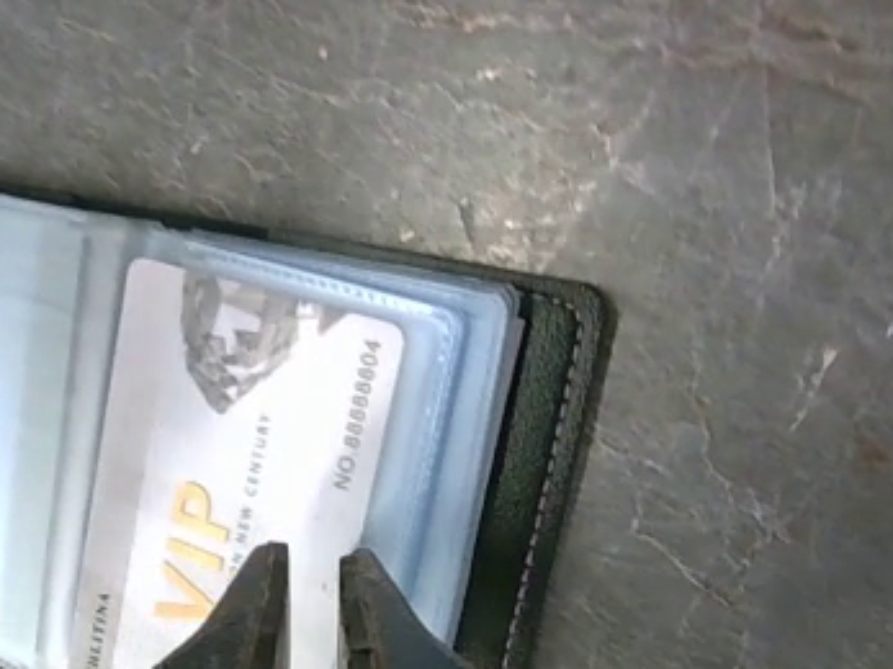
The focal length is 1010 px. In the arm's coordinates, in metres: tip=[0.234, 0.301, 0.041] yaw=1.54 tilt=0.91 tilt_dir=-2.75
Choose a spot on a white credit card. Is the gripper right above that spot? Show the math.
White credit card: at (245, 394)
Where the gripper would land: (384, 541)
Offset right in the picture ≈ -0.022 m
Offset up in the picture ≈ 0.024 m
Picture right, in the arm's axes = (cos(yaw), sin(yaw)) = (cos(1.54), sin(1.54)) = (0.031, 1.000)
Picture up, in the arm's axes = (-sin(yaw), cos(yaw)) = (-1.000, 0.031)
Move = offset right × picture right + offset up × picture up = -0.022 × (0.031, 1.000) + 0.024 × (-1.000, 0.031) = (-0.025, -0.021) m
New position = tip + move = (0.234, 0.301) + (-0.025, -0.021) = (0.209, 0.280) m
Length of the move = √((-0.025)² + (-0.021)²) = 0.033 m
Lined up (within 0.02 m)? 0.033 ≥ 0.02, so no
